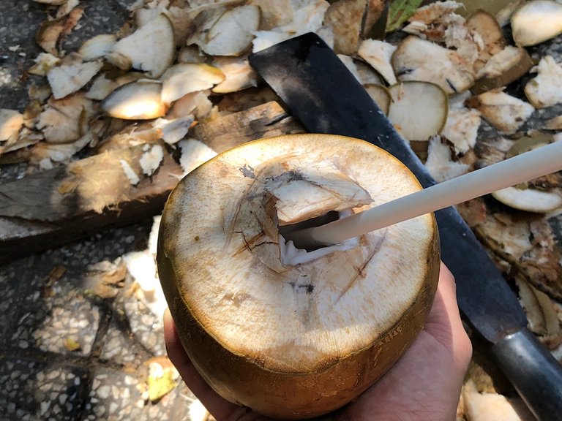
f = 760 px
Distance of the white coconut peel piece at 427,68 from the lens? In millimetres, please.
702 millimetres from the camera.
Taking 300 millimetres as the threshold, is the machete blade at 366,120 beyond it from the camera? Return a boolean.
True
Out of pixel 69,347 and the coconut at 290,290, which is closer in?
That's the coconut at 290,290.
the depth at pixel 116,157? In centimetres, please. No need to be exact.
60 centimetres from the camera.
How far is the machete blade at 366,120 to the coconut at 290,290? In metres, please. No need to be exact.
That's roughly 0.22 metres.
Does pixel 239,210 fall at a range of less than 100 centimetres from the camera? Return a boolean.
True
